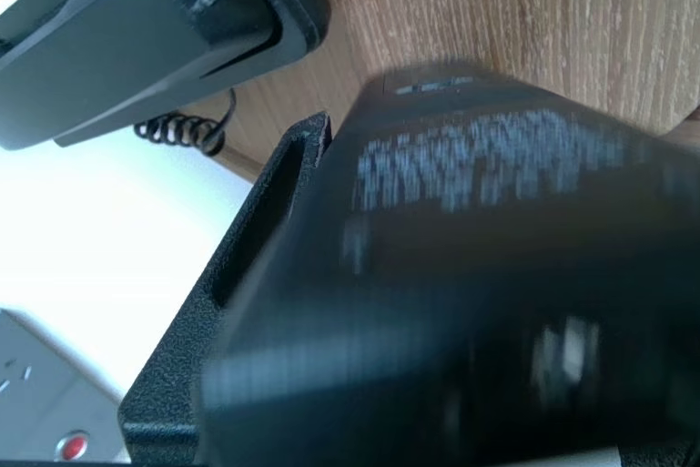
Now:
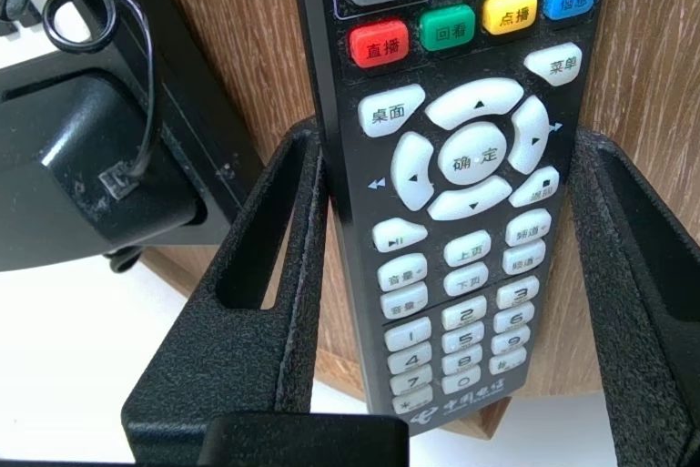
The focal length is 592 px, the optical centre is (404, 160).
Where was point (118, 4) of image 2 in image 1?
out of view
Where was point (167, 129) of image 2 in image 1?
out of view
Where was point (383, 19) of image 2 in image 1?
out of view
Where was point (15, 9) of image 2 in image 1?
out of view
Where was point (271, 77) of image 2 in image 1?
out of view
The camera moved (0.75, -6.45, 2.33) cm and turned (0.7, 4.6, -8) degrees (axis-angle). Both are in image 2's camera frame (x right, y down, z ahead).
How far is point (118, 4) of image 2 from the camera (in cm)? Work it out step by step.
In image 1: out of view, so can't triangulate
Depth by eye ~ 14.8 cm
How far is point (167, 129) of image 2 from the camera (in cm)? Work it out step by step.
In image 1: out of view, so can't triangulate
Depth by eye ~ 16.4 cm
